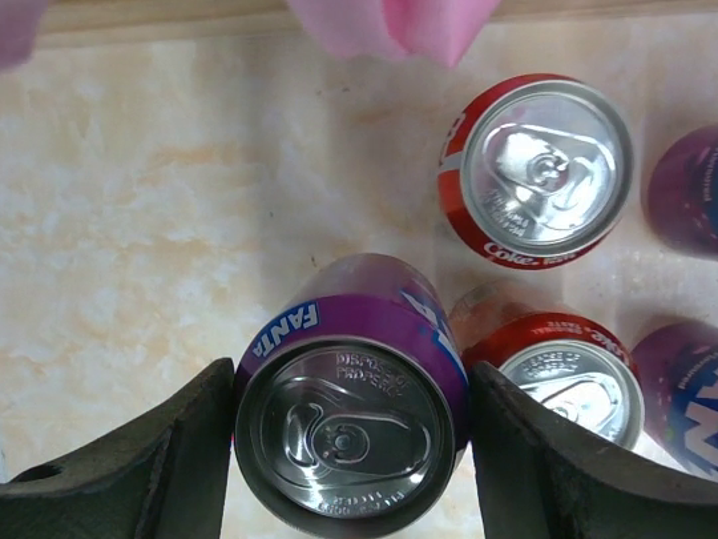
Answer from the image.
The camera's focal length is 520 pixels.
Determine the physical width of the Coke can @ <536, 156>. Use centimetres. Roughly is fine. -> 6 cm.
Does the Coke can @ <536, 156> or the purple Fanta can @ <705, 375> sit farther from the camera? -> The purple Fanta can.
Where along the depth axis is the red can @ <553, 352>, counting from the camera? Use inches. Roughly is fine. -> 7 in.
